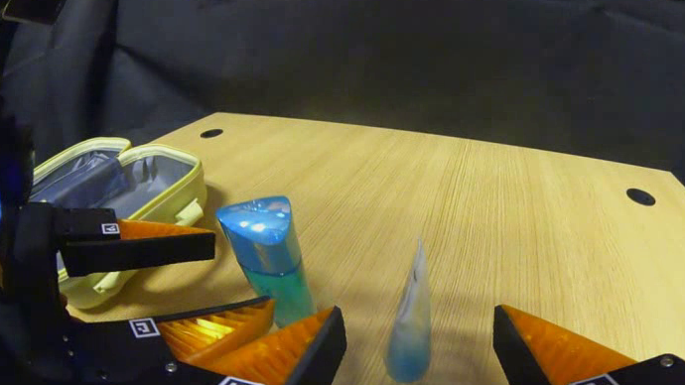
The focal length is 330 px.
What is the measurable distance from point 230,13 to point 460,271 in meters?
0.68

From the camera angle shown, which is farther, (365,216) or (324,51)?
(324,51)

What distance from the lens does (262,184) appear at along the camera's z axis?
46.3 centimetres

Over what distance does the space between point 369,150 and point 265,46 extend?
334 mm

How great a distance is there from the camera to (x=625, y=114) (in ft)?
1.16

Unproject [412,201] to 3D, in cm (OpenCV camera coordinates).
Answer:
(8.6, 1.4, 39.2)

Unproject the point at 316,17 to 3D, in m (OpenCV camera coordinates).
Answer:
(-0.065, -0.346, 0.493)

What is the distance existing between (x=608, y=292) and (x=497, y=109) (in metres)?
0.37

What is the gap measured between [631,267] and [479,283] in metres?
0.18

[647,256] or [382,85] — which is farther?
[382,85]

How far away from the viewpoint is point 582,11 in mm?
290

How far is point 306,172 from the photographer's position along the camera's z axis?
48.3 centimetres

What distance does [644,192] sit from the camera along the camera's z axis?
1.082 ft

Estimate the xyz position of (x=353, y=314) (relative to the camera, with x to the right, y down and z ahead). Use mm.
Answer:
(5, 117, 258)

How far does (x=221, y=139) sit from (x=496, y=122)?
21.12 inches

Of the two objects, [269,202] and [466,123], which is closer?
[269,202]

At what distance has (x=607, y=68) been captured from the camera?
1.069 ft

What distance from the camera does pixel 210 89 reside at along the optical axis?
0.72 metres

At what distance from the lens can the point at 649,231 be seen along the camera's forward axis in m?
0.27

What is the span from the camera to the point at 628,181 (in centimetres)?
36.3

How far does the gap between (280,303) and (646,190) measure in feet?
1.76

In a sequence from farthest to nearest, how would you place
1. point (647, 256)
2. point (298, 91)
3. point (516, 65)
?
point (298, 91) > point (516, 65) > point (647, 256)

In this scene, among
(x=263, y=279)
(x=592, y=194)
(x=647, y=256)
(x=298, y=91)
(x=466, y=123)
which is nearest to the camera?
(x=263, y=279)
